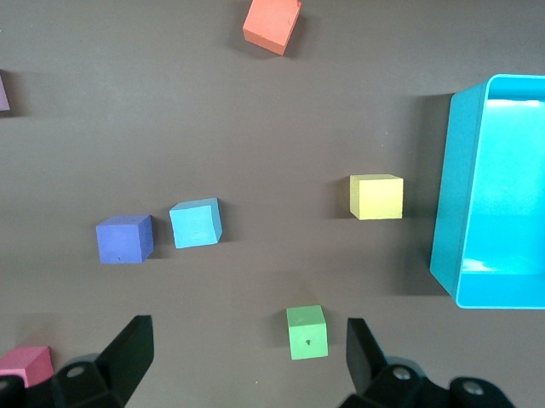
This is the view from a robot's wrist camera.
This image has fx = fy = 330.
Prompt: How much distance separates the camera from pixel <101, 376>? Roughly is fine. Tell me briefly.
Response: 11 cm, roughly.

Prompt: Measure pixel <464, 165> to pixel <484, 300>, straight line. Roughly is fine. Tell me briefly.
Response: Approximately 21 cm.

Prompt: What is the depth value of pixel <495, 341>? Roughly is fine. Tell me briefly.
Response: Estimated at 60 cm.

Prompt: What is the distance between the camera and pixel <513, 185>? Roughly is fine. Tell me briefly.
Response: That's 54 cm.

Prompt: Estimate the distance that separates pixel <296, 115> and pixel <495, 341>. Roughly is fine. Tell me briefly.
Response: Estimated: 55 cm.

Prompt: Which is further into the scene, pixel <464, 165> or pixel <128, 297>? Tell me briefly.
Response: Pixel <128, 297> is further away.

